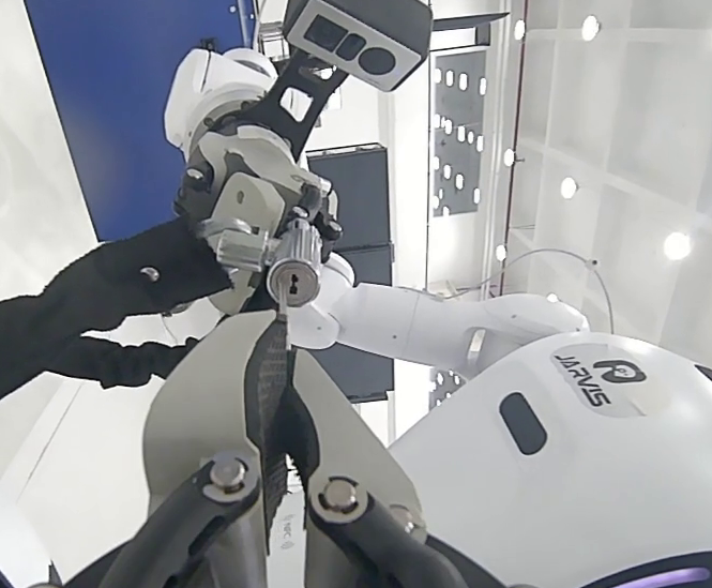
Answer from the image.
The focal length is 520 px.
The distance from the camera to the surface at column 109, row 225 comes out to eighty-two centimetres.
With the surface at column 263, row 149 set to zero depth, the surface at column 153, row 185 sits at fifty-three centimetres.
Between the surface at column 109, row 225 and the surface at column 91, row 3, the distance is thirty-two centimetres.
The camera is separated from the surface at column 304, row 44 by twenty-six centimetres.
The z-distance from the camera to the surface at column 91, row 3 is seventy-three centimetres.
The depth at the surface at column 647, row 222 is five hundred thirty-two centimetres.
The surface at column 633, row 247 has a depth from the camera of five hundred fifty centimetres.
